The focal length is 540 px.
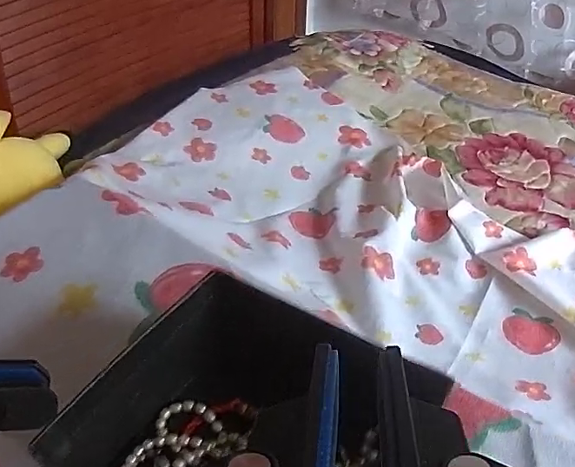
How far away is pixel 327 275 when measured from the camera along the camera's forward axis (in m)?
0.685

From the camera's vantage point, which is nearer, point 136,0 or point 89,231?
point 89,231

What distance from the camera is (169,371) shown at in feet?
0.820

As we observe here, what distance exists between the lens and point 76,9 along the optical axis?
0.857 meters

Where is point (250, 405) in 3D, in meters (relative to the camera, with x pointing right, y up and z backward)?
(-0.020, -0.088, -0.266)

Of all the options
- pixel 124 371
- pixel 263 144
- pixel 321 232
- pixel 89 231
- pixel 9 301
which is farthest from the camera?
pixel 263 144

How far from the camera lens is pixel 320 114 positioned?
1022 mm

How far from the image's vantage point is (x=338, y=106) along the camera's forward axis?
1.059 meters

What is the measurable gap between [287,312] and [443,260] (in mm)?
537

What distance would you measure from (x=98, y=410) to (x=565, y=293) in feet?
2.129

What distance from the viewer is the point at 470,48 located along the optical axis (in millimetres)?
1898

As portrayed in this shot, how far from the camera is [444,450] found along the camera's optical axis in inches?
3.32

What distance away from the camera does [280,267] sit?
629 mm

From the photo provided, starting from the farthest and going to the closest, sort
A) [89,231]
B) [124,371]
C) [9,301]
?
[89,231] → [9,301] → [124,371]

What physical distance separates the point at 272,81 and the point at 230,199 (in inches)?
15.42

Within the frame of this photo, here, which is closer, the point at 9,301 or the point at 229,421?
the point at 229,421

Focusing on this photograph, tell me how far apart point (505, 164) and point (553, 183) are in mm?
101

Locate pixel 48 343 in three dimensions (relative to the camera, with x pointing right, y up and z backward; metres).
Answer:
(-0.146, -0.065, -0.297)

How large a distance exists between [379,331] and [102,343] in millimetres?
367

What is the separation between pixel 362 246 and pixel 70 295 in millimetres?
442

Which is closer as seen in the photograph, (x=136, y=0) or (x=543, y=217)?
(x=543, y=217)

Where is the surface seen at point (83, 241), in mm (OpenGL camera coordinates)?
(-148, -6, -369)

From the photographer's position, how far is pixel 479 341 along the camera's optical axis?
615mm
